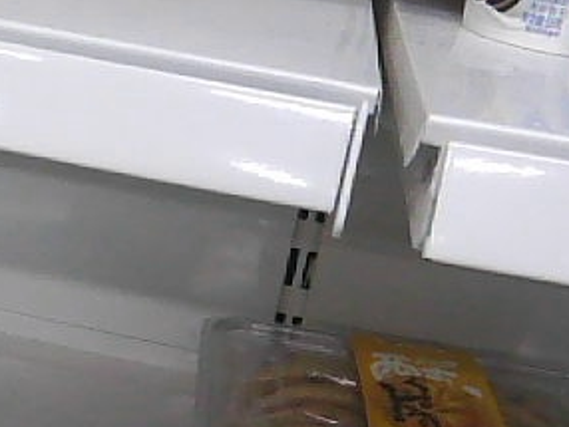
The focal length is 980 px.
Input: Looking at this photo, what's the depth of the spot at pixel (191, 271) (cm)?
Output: 67.3 centimetres
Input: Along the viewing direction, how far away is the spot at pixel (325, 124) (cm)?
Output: 26.2 centimetres
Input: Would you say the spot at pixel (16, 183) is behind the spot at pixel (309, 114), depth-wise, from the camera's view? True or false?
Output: True
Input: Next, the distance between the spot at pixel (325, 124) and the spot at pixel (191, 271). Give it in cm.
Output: 42.3 centimetres
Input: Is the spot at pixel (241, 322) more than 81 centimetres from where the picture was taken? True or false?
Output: False
